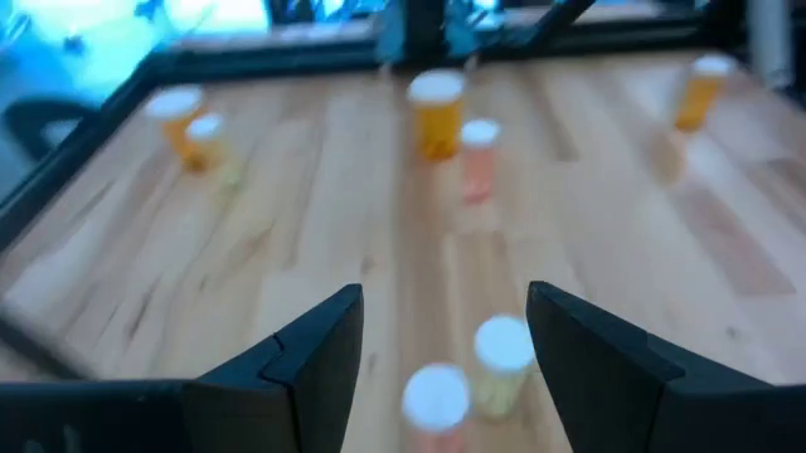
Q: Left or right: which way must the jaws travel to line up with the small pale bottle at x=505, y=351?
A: right
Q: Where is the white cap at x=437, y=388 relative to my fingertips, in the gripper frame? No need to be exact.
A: right by 2 mm, down by 63 mm and forward by 38 mm
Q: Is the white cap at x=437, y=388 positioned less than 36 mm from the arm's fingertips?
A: no
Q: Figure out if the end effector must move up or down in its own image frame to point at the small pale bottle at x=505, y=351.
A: down
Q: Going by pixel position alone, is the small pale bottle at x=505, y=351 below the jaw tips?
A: yes
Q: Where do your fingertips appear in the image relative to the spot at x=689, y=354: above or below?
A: above
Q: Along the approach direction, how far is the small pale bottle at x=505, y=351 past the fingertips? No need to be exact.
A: roughly 52 mm
